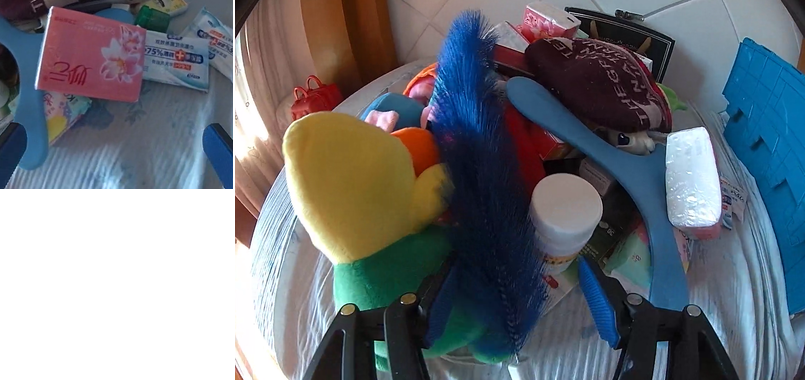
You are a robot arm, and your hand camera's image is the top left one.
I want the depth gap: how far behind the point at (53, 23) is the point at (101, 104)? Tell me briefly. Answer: Looks like 8.8 cm.
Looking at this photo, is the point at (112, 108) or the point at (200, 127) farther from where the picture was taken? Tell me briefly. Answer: I'd go with the point at (112, 108).
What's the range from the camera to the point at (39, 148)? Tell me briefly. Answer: Roughly 22.9 cm from the viewpoint.
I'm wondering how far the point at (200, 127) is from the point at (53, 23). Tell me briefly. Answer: Roughly 19.3 cm.
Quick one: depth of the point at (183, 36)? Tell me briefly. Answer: That's 27.6 cm.
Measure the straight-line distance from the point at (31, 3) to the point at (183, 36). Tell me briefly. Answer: Around 21.4 cm, point to point.
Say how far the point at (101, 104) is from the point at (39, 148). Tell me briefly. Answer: Approximately 9.9 cm.
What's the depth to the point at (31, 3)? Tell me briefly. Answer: The point at (31, 3) sits about 25.2 cm away.
